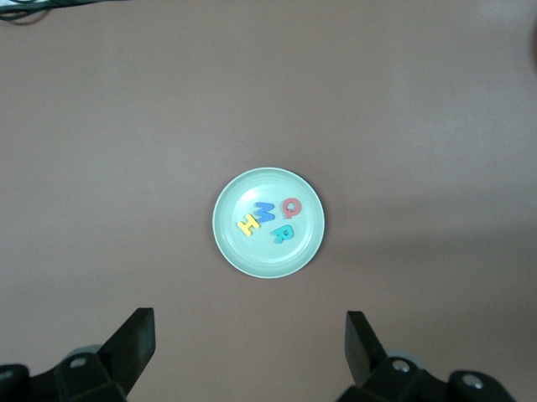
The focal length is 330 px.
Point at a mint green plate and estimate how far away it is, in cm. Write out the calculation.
Location: (284, 239)
Endpoints: (212, 222), (324, 222)
Size in pixels = 324 − 212 = 112 px
True size ≈ 20.0 cm
Depth = focal length × true size ÷ size in pixels = 330 × 20.0 ÷ 112 = 58.9 cm
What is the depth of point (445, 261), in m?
0.599
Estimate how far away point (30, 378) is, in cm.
10.3
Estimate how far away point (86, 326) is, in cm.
63.1
